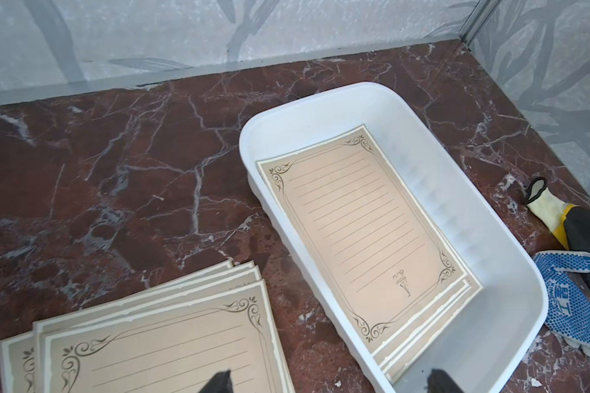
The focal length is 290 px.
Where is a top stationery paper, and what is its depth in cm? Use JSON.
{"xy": [388, 262], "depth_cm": 37.0}
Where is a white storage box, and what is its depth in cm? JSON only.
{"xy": [480, 347], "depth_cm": 33.8}
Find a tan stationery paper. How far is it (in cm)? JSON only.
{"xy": [128, 367], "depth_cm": 25.3}
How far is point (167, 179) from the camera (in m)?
0.333
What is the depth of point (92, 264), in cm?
27.7
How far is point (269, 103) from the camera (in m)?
0.428
